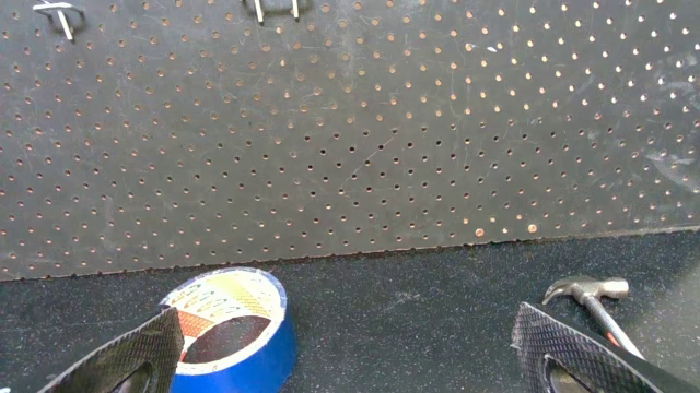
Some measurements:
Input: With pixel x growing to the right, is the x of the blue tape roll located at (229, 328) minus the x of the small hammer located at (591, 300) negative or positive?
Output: Negative
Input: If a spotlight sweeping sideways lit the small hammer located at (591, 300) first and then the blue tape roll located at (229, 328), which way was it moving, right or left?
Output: Left
